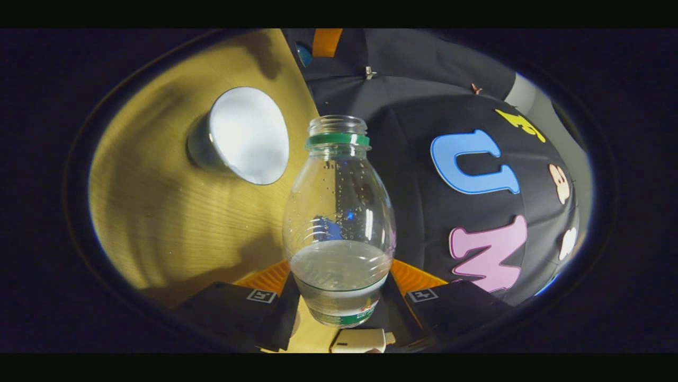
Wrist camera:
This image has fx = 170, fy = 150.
> Checking: how far is the spot at pixel (304,154) from the bottle located at (339,212), in inches?
8.6 inches
> The spot at pixel (345,218) closer than the spot at pixel (425,189)?
Yes
> how far the spot at pixel (425,189) from the spot at pixel (378,137)
I need it in inches.
8.8 inches
